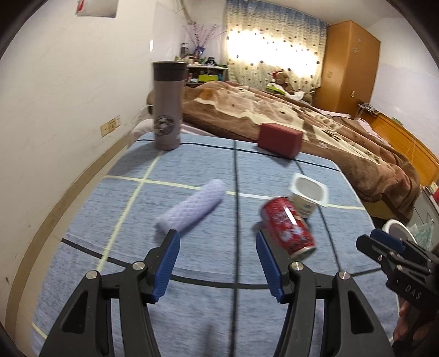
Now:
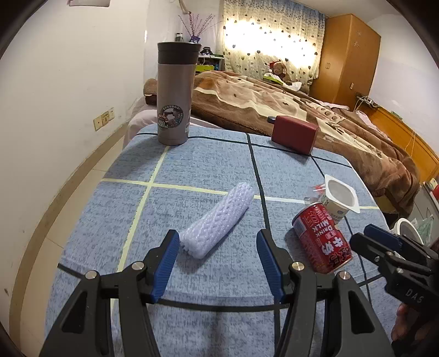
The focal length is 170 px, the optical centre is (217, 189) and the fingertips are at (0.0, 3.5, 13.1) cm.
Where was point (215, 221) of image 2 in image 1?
[186, 208]
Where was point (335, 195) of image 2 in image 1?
[304, 191]
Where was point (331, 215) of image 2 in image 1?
[296, 208]
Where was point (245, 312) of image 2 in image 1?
[206, 286]
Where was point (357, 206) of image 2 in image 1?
[326, 201]
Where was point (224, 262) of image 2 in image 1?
[192, 242]
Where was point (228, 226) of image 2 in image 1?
[198, 212]
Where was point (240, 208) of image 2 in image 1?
[210, 199]
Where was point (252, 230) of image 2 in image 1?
[221, 219]
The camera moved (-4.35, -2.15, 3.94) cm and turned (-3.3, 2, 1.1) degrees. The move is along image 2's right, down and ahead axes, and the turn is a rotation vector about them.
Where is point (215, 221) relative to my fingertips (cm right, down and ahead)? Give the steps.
Match in image 1: (186, 208)
Lens distortion: small
Without the rotation = (186, 208) rotated by (3.3, -2, -1.1) degrees = (180, 199)
Shift in x = 180 - 215 = -35 px
Pixels from centre = 180 - 217 = -37 px
Depth = (focal length · move right - pixels from centre · move ahead) / shift = (170 · (-4.35) - (-37) · 3.94) / (-35) = (-739.5 - (-145.78)) / (-35) = -593.72 / (-35) = 17.0 cm
Right of the camera = (x - centre x) · depth / focal length = (215 - 217) · 17.0 / 170 = -0.2 cm
Down from the camera = (y - centre y) · depth / focal length = (221 - 189) · 17.0 / 170 = 3.2 cm
From the fingertips = (right, down, depth) - fingertips = (-0.2, 3.2, 17.0) - (0.0, 3.5, 13.1) = (-0.2, -0.3, 3.9) cm
Between the fingers? no
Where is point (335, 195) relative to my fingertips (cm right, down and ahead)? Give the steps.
Match in image 1: (304, 191)
Lens distortion: too large to triangulate
Depth ≈ 19.3 cm
Right of the camera ≈ 16.5 cm
Down from the camera ≈ 0.8 cm
From the fingertips = (right, down, depth) - fingertips = (16.5, 0.8, 19.3) - (0.0, 3.5, 13.1) = (16.5, -2.7, 6.2) cm
Between the fingers? no
